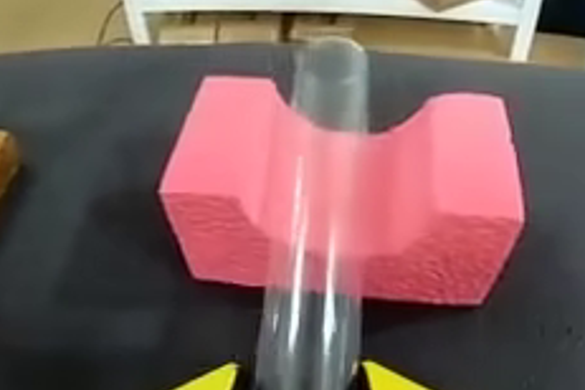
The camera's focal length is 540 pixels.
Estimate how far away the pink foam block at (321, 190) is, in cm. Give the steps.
Actual size ~ 8.1 cm
Edge pixels: (163, 179), (522, 204)
Size in the image = sqrt((522 - 163)**2 + (204 - 179)**2) = 360 px
Depth = focal length * actual size / size in the image = 540 * 8.1 / 360 = 12.2 cm
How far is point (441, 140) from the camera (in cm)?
12.5
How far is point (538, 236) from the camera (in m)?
0.154
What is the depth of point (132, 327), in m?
0.134
